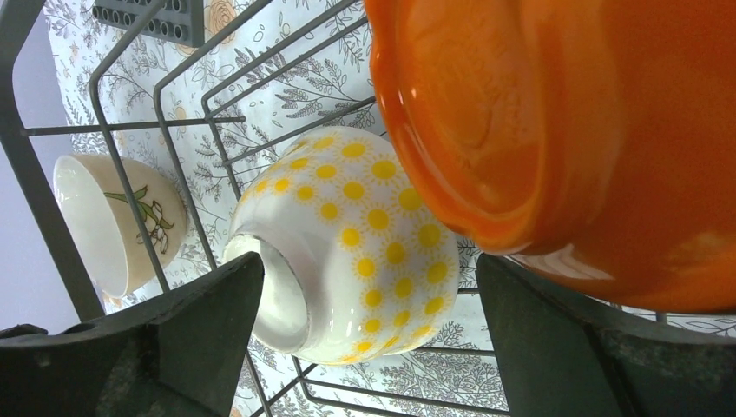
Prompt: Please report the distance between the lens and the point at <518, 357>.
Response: About 108 millimeters.

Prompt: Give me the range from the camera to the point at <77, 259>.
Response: About 179 millimeters.

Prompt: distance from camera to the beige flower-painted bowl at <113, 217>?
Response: About 257 millimeters.

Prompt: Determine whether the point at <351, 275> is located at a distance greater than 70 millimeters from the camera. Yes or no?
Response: Yes.

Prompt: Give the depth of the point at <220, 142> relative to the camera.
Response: About 267 millimeters.

